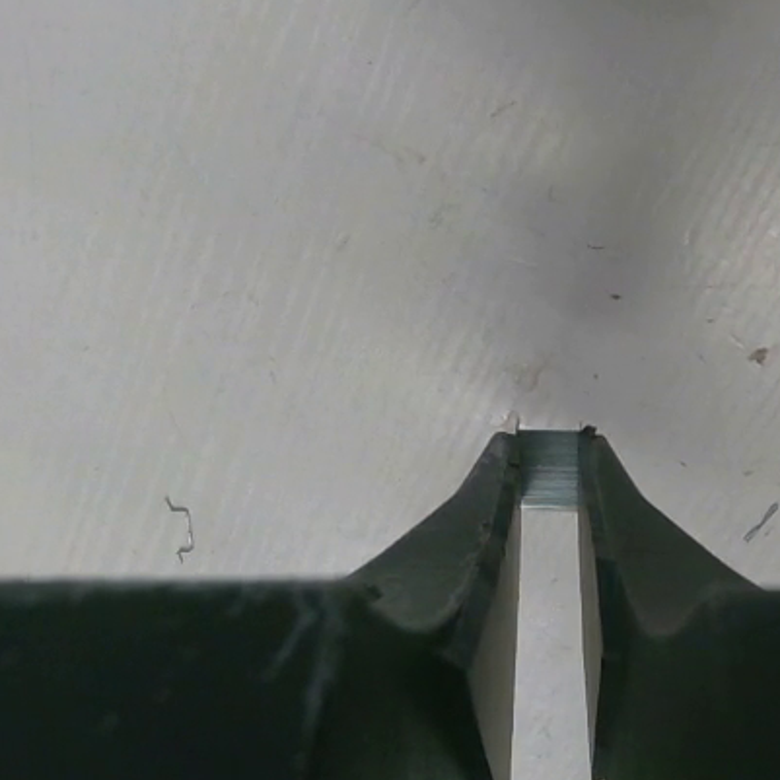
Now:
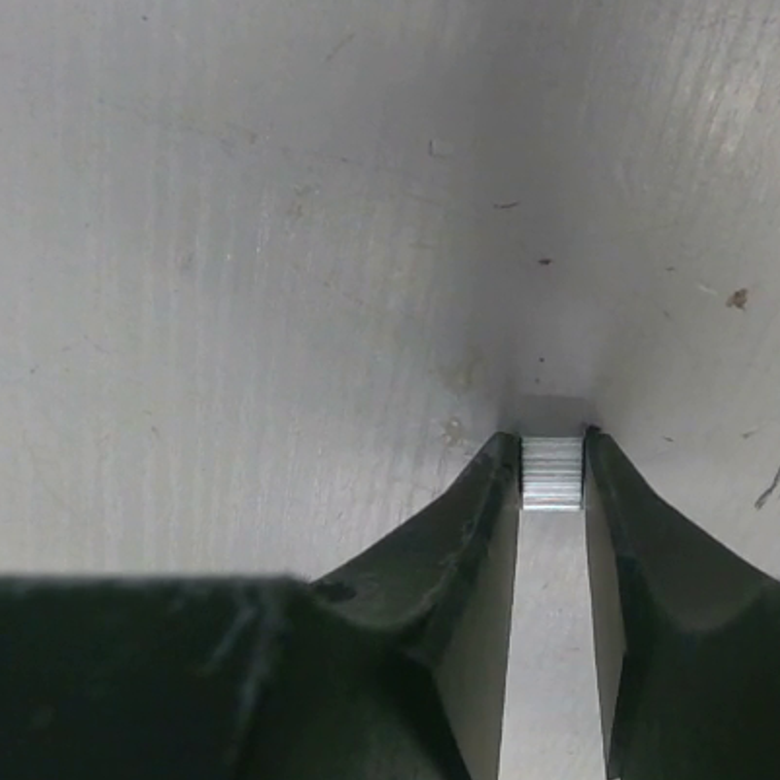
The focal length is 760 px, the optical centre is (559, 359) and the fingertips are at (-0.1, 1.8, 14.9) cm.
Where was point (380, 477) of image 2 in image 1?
[441, 451]
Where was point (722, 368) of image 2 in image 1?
[737, 411]
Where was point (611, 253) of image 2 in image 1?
[667, 300]
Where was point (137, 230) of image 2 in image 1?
[313, 211]
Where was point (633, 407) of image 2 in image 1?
[659, 431]
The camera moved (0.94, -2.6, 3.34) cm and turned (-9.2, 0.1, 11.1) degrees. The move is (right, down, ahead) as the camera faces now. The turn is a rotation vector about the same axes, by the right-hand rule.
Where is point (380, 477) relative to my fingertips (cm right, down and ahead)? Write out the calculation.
Match in image 1: (441, 451)
Lens distortion: small
With the camera's turn undone = (441, 451) rotated by (9.2, -0.1, -11.1) degrees = (449, 350)
Disparity in y = 350 - 477 = -127 px
Pixels from centre = 350 - 359 = -9 px
Depth = (focal length · move down - pixels from centre · move ahead) / disparity = (760 · (-2.6) - (-9) · 3.34) / (-127) = (-1976 - (-30.06)) / (-127) = -1945.94 / (-127) = 15.3 cm
Right of the camera = (x - centre x) · depth / focal length = (380 - 559) · 15.3 / 760 = -3.6 cm
Down from the camera = (y - centre y) · depth / focal length = (477 - 359) · 15.3 / 760 = 2.4 cm
From the fingertips = (right, down, depth) - fingertips = (-3.6, 2.4, 15.3) - (-0.1, 1.8, 14.9) = (-3.5, 0.6, 0.4) cm
If I closed now, would that point be between the fingertips? maybe
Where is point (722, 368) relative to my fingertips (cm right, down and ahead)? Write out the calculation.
Match in image 1: (737, 411)
Lens distortion: small
With the camera's turn undone = (737, 411) rotated by (9.2, -0.1, -11.1) degrees = (731, 254)
Disparity in y = 254 - 368 = -114 px
Pixels from centre = 254 - 359 = -105 px
Depth = (focal length · move down - pixels from centre · move ahead) / disparity = (760 · (-2.6) - (-105) · 3.34) / (-114) = (-1976 - (-350.7)) / (-114) = -1625.3 / (-114) = 14.3 cm
Right of the camera = (x - centre x) · depth / focal length = (722 - 559) · 14.3 / 760 = 3.1 cm
Down from the camera = (y - centre y) · depth / focal length = (368 - 359) · 14.3 / 760 = 0.2 cm
From the fingertips = (right, down, depth) - fingertips = (3.1, 0.2, 14.3) - (-0.1, 1.8, 14.9) = (3.2, -1.6, -0.6) cm
If I closed now, would that point be between the fingertips? maybe
